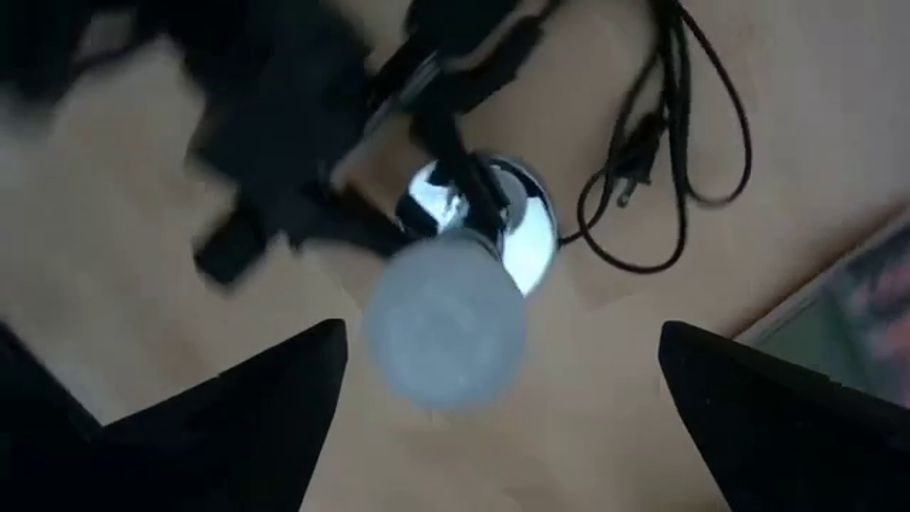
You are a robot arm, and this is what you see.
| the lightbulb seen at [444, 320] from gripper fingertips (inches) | 1.9 |
